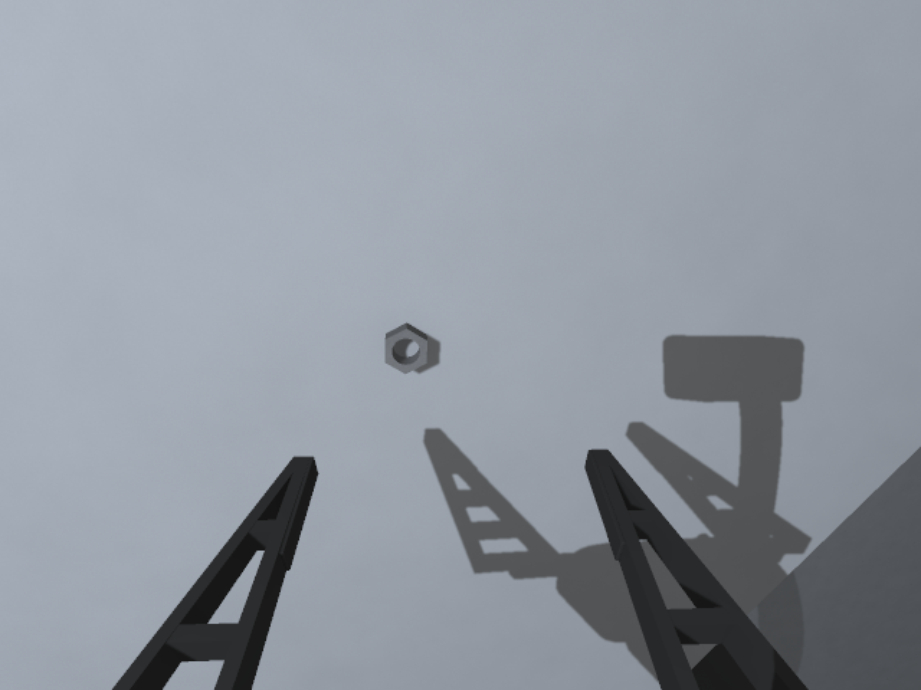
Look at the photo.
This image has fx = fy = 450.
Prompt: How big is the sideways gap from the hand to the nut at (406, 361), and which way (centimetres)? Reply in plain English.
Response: Relative to the jaws, the side-to-side position of the nut at (406, 361) is 1.7 centimetres to the left.

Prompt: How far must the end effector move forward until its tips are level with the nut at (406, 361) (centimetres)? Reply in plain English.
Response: Projected onto the approach axis, the distance from the fingertips to the nut at (406, 361) comes to 5.6 centimetres.

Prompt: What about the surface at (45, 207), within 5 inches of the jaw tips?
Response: no

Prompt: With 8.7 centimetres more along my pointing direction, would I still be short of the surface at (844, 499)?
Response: no

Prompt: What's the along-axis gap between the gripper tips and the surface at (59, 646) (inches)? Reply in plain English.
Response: The along-axis distance from the fingertips to the surface at (59, 646) works out to 0.5 inches.

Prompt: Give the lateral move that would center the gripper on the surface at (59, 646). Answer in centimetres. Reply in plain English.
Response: The TCP must translate sideways to align with the surface at (59, 646), by 18.5 centimetres to the left.

